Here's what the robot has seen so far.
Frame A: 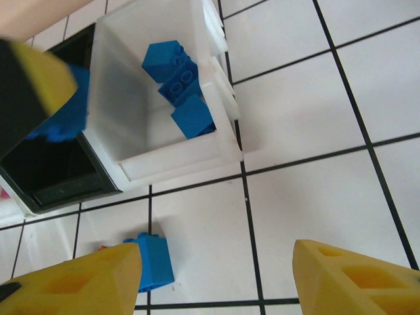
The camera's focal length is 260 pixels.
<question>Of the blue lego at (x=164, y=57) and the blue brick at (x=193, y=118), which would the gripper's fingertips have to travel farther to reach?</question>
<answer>blue lego</answer>
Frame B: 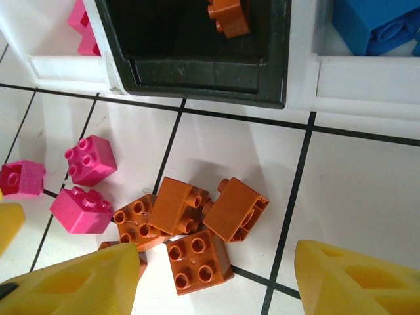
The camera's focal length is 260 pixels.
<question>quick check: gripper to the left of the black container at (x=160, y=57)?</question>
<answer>Nope.</answer>
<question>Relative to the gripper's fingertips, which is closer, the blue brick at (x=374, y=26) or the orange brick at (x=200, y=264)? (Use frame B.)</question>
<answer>orange brick</answer>
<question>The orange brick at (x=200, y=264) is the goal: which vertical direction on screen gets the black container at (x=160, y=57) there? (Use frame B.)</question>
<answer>down</answer>
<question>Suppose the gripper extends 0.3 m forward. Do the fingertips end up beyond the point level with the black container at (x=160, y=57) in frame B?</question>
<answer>Yep.</answer>
